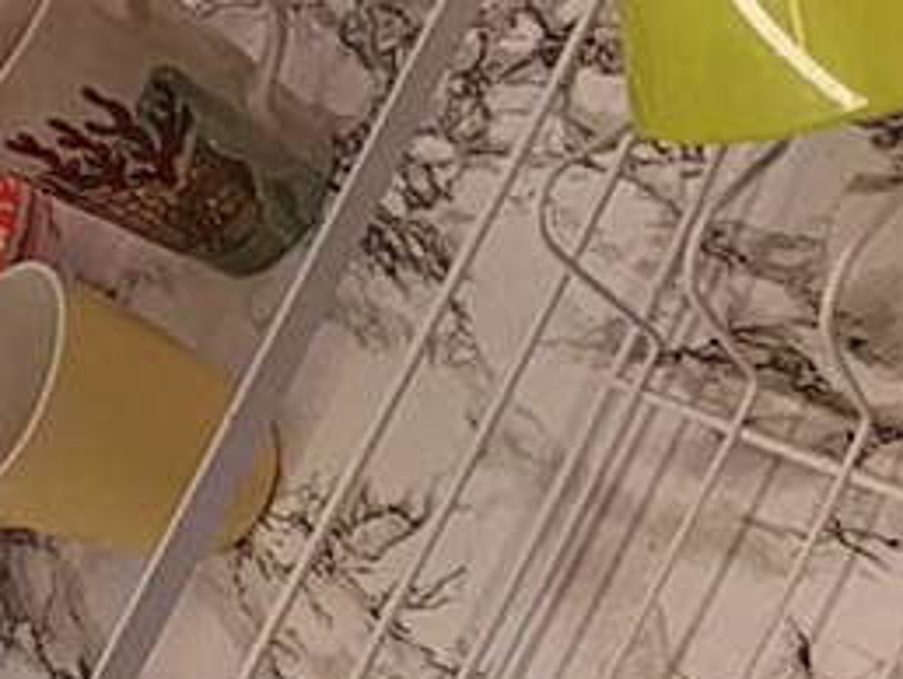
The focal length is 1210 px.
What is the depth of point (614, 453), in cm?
32.0
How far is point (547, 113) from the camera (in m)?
0.379
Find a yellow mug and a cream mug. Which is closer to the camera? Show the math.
Yellow mug: pixel (75, 418), depth: about 33.9 cm
Cream mug: pixel (75, 75), depth: about 37.8 cm
Comparison: 33.9 < 37.8
Closer to the camera: yellow mug
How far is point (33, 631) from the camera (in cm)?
46.2
